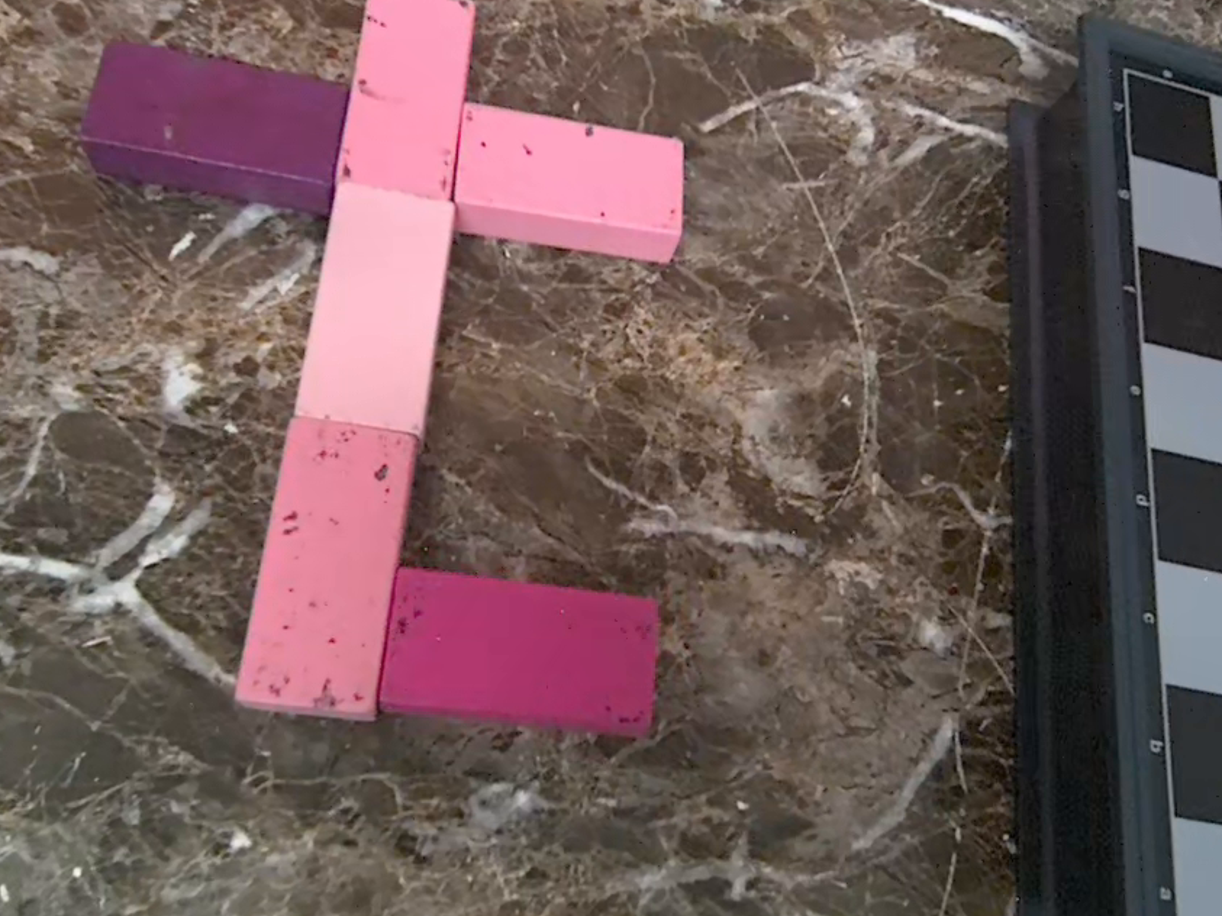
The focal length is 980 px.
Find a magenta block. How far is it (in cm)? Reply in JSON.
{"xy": [496, 650], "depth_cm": 21.7}
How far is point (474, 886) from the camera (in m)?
0.21
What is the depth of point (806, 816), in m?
0.23
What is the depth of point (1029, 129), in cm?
31.0
